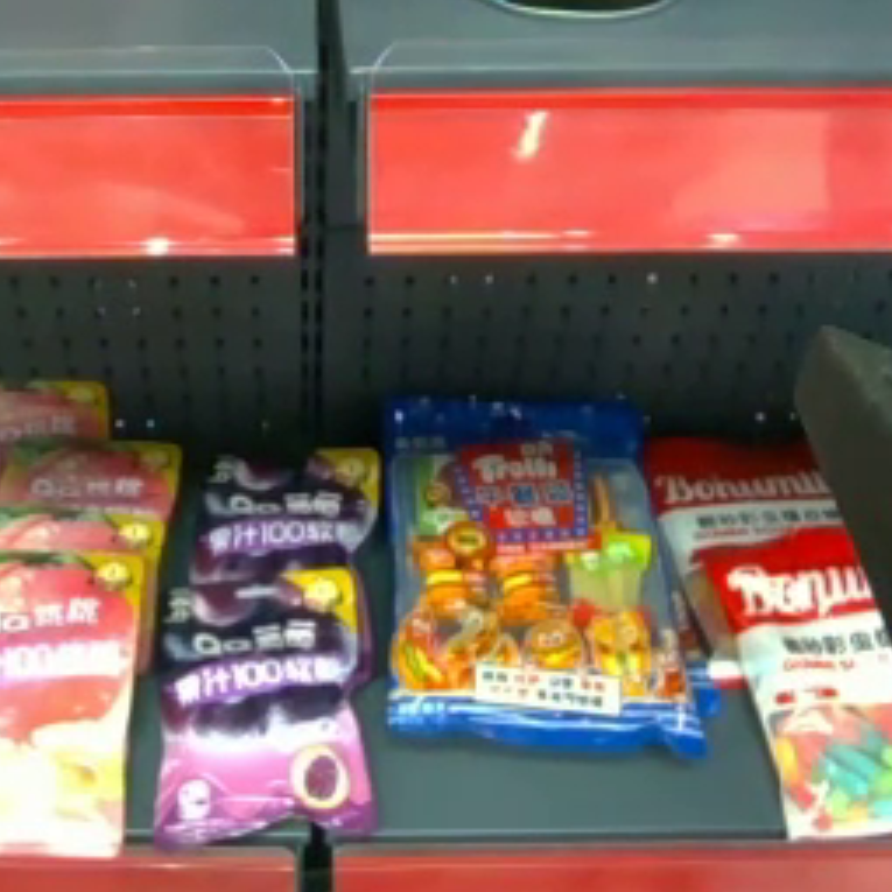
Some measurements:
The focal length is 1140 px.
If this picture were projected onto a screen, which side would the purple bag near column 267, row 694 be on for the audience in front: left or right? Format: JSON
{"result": "left"}
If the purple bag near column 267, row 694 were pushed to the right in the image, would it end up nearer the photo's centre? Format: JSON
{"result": "yes"}
